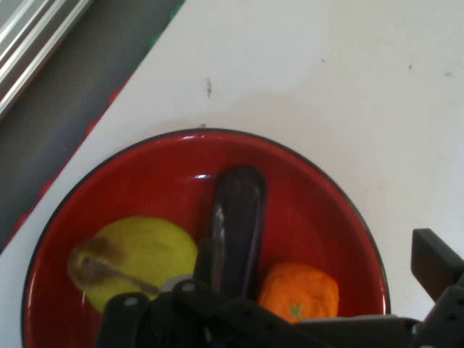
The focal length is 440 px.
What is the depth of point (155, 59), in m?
0.374
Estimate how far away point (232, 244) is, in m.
0.294
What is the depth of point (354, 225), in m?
0.297
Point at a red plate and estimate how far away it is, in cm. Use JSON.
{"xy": [162, 177], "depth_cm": 33.7}
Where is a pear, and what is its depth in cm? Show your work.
Location: (135, 253)
Opposite edges: (84, 292), (180, 228)
Apparent size = sqrt((180 - 84)^2 + (292 - 228)^2) = 115 px
Physical size: about 7.2 cm
Distance from the camera = focal length * physical size / apparent size = 440 * 7.2 / 115 = 27.5 cm
